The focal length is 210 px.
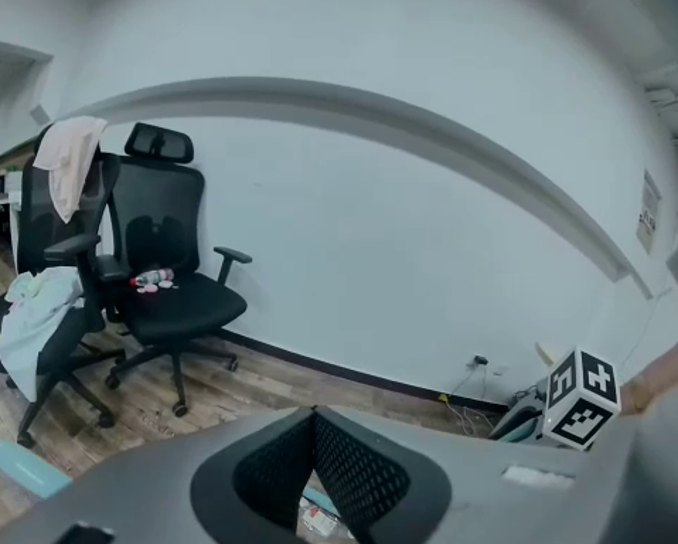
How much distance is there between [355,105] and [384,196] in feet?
1.549

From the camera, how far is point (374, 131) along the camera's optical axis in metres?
0.964

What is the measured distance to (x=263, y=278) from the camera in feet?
3.793

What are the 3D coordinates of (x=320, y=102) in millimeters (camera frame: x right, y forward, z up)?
(-71, 938, 848)

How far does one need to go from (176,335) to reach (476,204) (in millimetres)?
1462

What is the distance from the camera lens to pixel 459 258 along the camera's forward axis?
3.548ft

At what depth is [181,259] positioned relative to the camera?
97.0 cm

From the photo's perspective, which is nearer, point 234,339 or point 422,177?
point 422,177

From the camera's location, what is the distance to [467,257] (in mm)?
1078

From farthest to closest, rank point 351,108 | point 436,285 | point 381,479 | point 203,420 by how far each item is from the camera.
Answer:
point 436,285, point 351,108, point 203,420, point 381,479

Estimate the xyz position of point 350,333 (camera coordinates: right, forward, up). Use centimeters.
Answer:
(7.0, 121.1, -35.8)

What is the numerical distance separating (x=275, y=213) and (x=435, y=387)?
4.878 feet

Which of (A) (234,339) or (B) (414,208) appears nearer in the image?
(B) (414,208)

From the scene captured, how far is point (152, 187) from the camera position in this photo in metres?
0.779

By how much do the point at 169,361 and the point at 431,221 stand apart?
1582 millimetres

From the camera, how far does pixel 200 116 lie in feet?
3.123

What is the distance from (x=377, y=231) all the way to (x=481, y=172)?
63.8 cm

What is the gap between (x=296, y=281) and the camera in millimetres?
1153

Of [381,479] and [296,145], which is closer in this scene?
[381,479]

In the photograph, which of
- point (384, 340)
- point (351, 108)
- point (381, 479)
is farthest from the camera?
point (384, 340)

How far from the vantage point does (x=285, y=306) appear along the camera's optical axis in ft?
3.906

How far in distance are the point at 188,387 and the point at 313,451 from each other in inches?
44.21

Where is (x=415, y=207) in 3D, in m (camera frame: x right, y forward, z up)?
(0.378, 1.037, 0.321)
